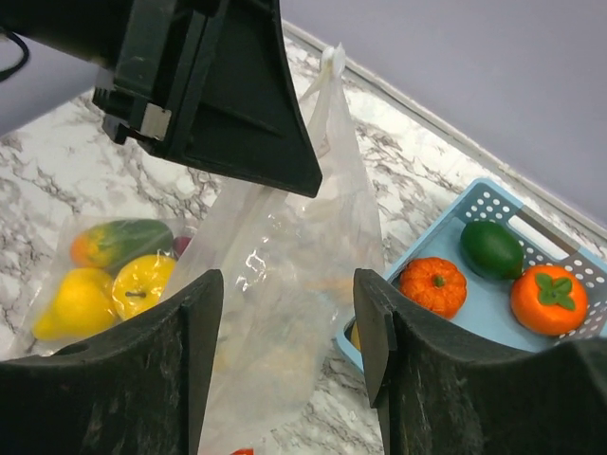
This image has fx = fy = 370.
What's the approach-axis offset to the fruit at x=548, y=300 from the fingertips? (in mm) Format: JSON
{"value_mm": 123}
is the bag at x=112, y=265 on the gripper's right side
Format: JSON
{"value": false}
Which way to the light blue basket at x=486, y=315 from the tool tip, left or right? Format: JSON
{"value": "right"}
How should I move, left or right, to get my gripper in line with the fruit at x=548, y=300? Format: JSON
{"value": "right"}
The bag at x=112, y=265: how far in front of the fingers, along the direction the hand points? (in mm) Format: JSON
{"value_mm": 147}
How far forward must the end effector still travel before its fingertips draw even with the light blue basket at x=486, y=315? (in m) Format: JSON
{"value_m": 0.133}
